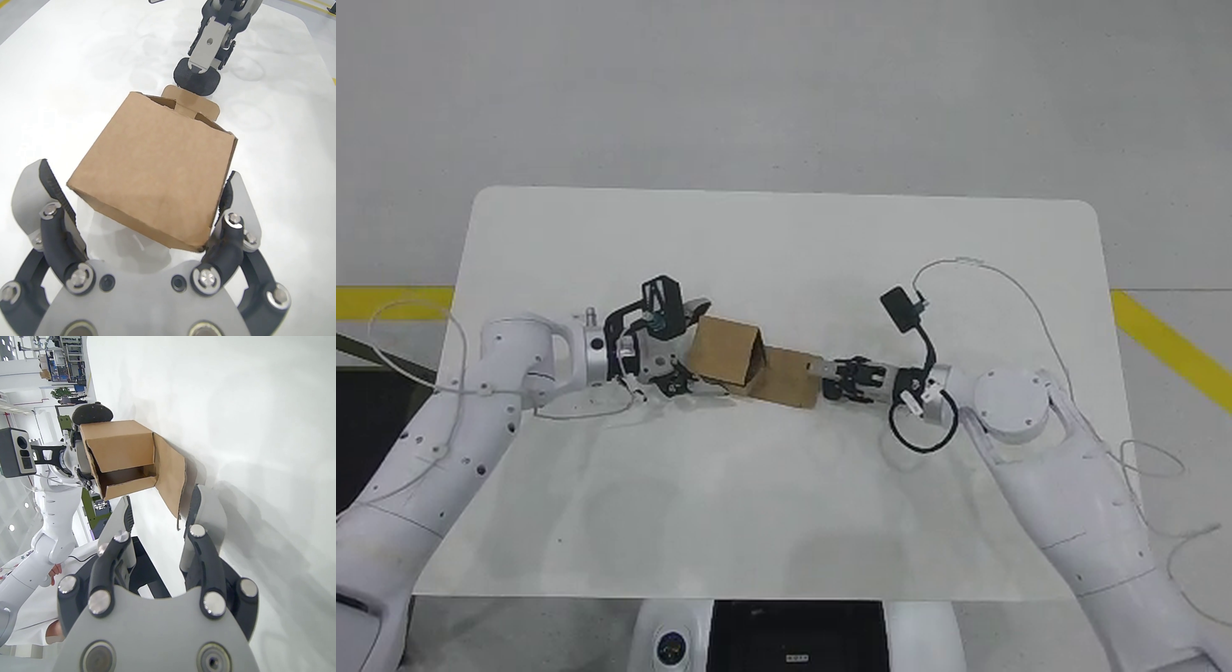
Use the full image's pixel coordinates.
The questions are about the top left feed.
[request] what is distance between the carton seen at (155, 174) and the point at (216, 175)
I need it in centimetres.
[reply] 3.8 centimeters.
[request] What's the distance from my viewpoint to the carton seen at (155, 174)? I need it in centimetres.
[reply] 9.6 centimeters.
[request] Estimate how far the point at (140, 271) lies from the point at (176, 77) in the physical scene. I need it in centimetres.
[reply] 23.6 centimeters.
